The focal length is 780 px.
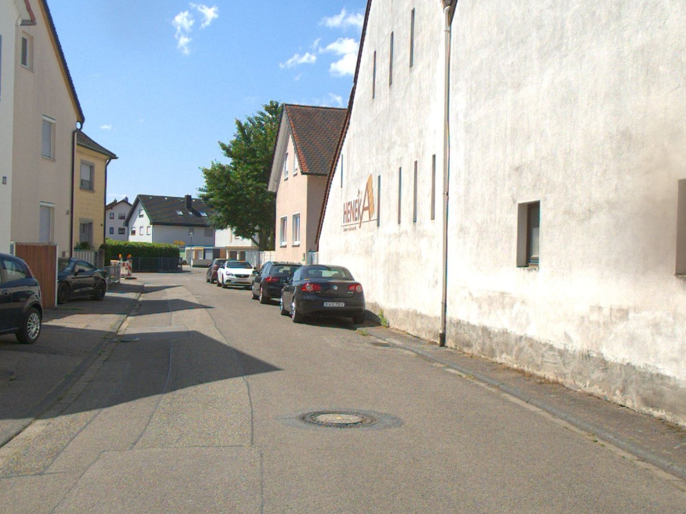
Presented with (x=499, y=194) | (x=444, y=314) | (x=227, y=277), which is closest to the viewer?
(x=499, y=194)

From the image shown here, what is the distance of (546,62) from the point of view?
1089 cm

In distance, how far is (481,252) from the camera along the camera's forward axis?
13111 mm

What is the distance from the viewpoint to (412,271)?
16964 mm

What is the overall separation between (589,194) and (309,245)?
81.5 ft

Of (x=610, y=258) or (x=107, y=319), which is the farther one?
(x=107, y=319)

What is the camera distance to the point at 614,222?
9091mm

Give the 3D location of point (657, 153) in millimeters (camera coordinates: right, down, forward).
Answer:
(3270, -1026, 8218)

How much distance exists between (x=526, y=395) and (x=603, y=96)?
3551 mm

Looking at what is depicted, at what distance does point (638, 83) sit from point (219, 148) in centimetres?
4380

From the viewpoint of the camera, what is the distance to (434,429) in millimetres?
7132

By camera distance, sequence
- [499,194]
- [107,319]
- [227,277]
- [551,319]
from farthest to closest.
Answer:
[227,277], [107,319], [499,194], [551,319]

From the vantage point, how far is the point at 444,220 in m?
14.7

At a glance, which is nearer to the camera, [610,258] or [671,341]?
[671,341]

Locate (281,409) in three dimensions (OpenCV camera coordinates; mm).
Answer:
(-621, 1462, 7873)

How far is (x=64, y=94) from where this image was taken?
29.1 meters

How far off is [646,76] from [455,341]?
22.0 ft

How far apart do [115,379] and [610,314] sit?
6.27m

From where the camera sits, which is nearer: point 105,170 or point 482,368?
point 482,368

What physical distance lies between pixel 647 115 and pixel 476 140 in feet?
16.2

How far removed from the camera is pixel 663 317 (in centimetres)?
815

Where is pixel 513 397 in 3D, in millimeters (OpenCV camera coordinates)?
(2106, 1648, 9725)

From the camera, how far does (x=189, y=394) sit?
888cm
